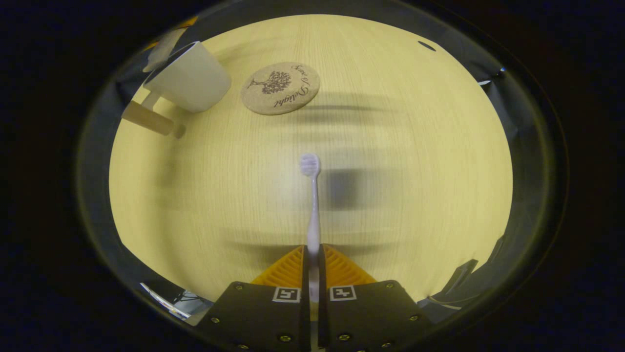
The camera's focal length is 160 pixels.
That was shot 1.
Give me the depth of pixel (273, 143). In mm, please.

173 mm

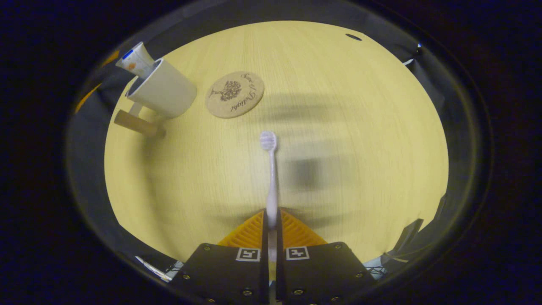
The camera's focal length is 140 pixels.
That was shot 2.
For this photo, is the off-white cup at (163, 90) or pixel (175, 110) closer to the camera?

the off-white cup at (163, 90)

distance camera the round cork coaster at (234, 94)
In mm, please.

203 mm

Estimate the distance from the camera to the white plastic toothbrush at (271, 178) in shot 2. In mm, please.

176 mm

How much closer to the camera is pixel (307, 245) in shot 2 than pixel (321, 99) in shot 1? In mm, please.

83 mm

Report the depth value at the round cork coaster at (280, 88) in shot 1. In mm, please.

169 mm

